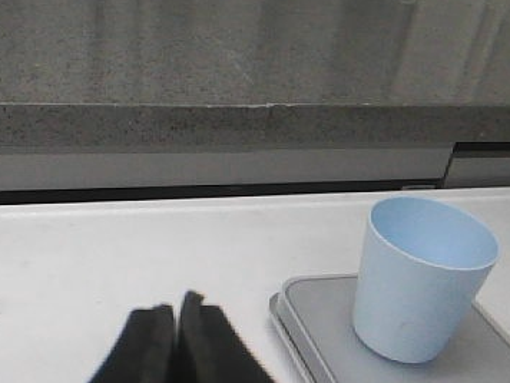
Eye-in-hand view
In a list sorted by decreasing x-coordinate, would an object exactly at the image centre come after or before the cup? After.
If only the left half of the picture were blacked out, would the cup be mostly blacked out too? No.
